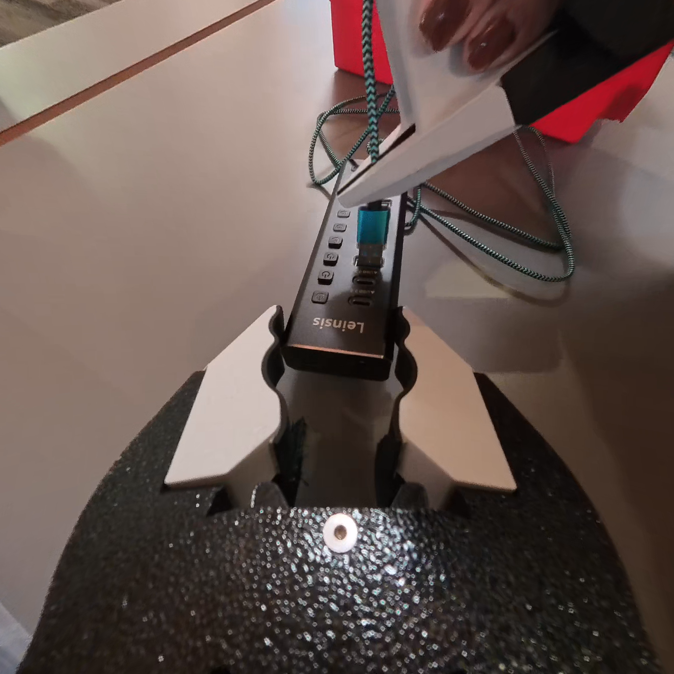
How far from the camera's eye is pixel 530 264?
0.204 meters

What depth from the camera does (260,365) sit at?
9.3 centimetres

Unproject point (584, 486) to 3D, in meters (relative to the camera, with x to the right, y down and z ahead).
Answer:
(0.123, 0.075, 0.141)

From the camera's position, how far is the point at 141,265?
19.8cm

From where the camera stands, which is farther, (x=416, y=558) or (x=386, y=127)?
(x=386, y=127)

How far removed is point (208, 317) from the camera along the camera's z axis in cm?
18.1

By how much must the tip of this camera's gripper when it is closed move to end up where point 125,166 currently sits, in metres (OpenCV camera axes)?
(-0.182, -0.131, 0.091)

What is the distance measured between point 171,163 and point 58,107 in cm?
15.7

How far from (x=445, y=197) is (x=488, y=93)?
15.4cm

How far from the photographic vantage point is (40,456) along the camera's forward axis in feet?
0.470

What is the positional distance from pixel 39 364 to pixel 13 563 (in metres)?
0.098

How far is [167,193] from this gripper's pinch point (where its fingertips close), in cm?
18.8

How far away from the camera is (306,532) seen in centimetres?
5.0

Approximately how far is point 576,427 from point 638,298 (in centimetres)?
11.2

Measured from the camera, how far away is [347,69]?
0.317 meters

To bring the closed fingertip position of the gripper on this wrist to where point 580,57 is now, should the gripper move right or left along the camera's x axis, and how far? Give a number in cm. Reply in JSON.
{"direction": "right", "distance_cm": 6.3}

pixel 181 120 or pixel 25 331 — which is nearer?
pixel 25 331

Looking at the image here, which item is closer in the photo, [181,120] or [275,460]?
[275,460]

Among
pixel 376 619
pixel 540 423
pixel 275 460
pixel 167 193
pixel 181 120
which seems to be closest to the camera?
pixel 376 619

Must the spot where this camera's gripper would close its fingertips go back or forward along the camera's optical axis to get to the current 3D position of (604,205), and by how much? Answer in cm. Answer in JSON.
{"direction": "forward", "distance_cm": 7.9}

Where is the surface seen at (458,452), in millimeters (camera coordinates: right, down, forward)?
(29, 28, 67)

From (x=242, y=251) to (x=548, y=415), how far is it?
21.9cm

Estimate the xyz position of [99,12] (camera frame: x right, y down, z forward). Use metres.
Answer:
(-0.316, -0.433, 0.377)

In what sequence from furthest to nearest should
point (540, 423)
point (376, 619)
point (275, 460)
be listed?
point (540, 423) → point (275, 460) → point (376, 619)

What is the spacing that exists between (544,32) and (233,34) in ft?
1.469

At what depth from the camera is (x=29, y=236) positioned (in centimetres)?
20.7

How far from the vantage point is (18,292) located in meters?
0.186
